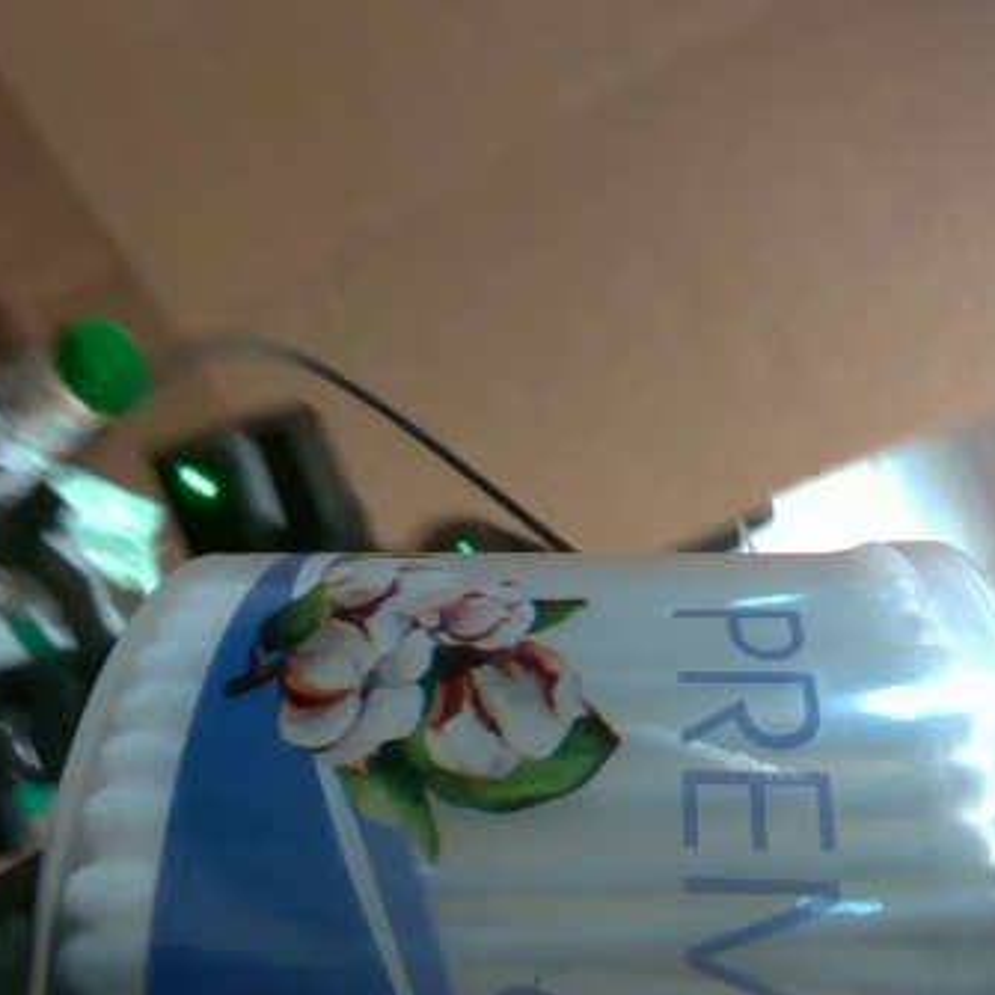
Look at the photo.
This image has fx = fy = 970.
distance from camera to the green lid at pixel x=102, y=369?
Around 61 cm.
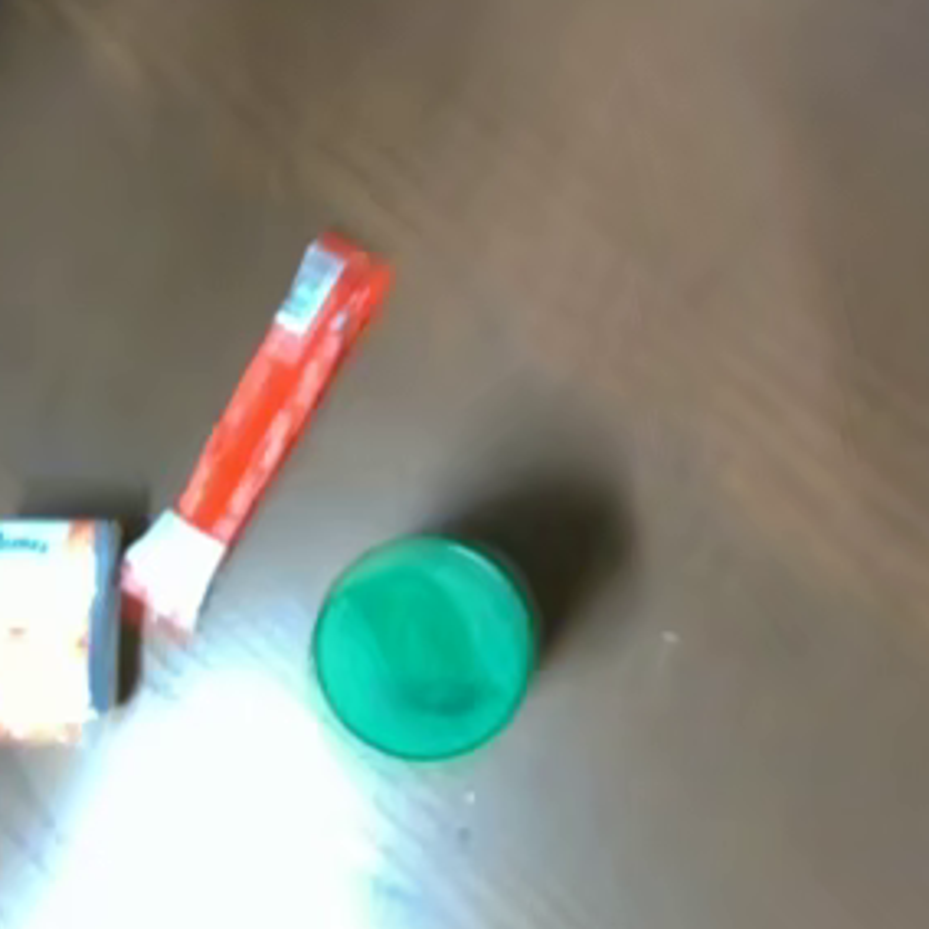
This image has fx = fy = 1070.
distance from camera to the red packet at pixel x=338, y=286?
Around 41 cm.
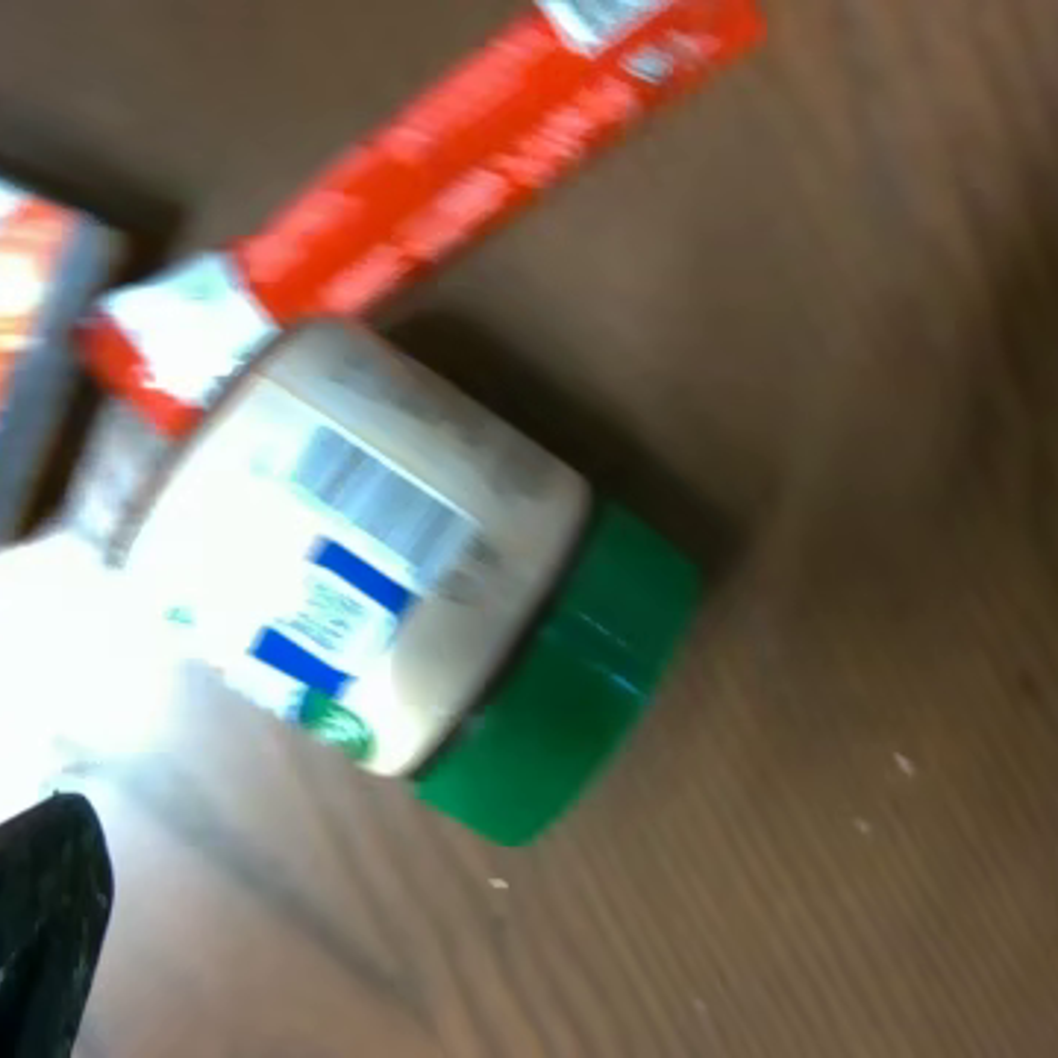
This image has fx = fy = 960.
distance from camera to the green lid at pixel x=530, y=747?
Around 16 cm.
